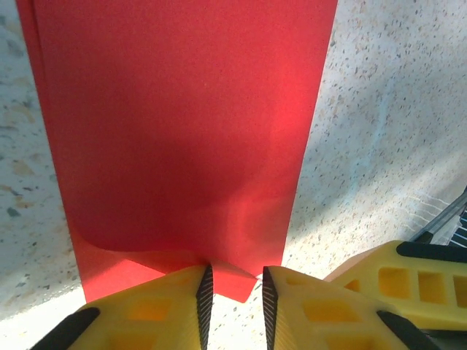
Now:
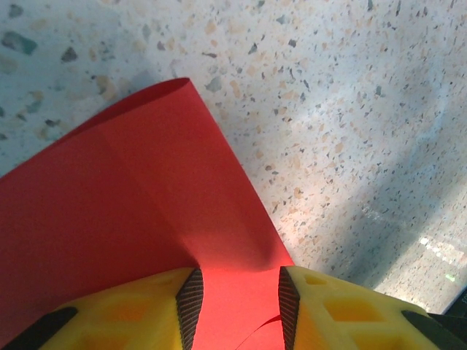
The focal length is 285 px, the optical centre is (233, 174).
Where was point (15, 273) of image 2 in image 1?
out of view
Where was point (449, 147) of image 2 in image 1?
[441, 46]
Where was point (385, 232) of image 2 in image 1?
[390, 85]
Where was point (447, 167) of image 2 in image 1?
[433, 69]
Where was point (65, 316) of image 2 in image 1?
on the gripper
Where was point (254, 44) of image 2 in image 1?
out of view
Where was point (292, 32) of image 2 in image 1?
out of view
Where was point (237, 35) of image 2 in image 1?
out of view
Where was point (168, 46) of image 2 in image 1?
out of view
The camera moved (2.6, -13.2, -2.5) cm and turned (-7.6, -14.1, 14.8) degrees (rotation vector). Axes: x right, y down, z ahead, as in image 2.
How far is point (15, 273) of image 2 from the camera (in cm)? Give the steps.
Match in image 1: out of view, so can't triangulate
Depth by eye: about 6.3 cm
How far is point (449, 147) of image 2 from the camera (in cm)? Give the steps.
Match in image 1: (441, 46)
Lens distortion: small
With the camera's turn undone = (441, 46) rotated by (7.6, 14.1, -14.8) degrees = (540, -124)
Shift in y = -124 - 147 = -271 px
Pixels from centre = -124 - 174 = -298 px
Depth = (focal length * move down - pixels from centre * move ahead) / shift = (285 * (-13.2) - (-298) * (-2.5)) / (-271) = (-3762 - 745) / (-271) = -4507 / (-271) = 16.6 cm
